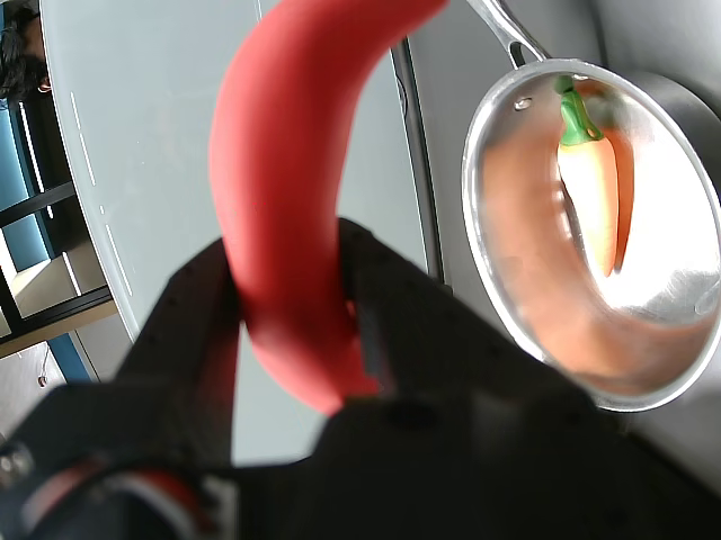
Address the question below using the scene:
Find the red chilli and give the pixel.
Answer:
(288, 191)

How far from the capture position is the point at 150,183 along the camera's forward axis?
43.2cm

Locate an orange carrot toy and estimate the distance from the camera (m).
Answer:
(593, 191), 0.301 m

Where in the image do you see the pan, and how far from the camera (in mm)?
[497,280], 352 mm

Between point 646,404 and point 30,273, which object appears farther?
point 30,273

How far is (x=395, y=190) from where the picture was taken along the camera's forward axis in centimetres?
55.4

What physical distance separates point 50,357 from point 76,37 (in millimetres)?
4277

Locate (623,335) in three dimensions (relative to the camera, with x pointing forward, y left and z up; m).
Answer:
(0.316, -0.207, -0.047)

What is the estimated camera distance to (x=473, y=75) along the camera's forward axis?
16.09 inches

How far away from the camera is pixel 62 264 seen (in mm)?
3655

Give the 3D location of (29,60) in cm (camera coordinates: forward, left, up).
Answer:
(84.8, 77.2, 51.7)

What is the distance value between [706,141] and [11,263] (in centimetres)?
441.4

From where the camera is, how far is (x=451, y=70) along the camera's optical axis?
43.7 centimetres

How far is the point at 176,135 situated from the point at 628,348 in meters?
0.431

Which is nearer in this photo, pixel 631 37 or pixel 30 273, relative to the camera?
pixel 631 37

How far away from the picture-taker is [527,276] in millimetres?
355

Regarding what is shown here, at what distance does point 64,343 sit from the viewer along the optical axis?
3710mm

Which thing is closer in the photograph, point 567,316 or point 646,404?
point 646,404

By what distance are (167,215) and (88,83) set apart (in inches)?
6.27

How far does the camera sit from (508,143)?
0.314 meters
